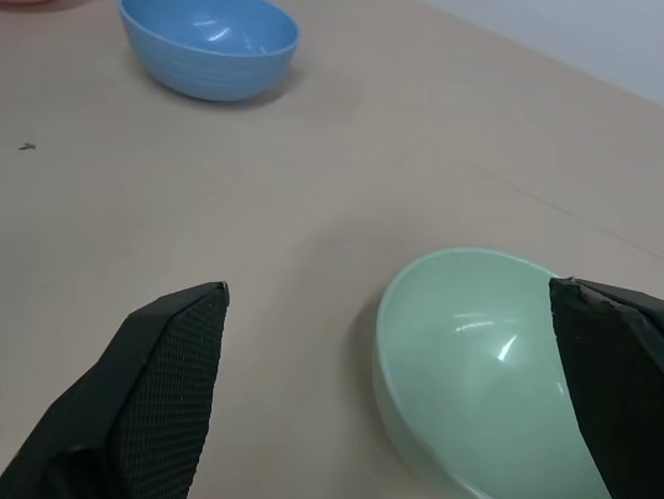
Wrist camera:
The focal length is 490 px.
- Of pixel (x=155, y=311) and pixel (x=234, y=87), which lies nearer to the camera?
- pixel (x=155, y=311)
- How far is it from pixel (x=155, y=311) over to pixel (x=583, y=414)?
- approximately 76 mm
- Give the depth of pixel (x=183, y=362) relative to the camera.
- approximately 78 mm
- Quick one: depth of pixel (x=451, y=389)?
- approximately 232 mm
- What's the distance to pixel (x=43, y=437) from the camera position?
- approximately 59 mm
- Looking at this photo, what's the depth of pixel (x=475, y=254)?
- approximately 237 mm
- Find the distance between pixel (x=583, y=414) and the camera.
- approximately 85 mm
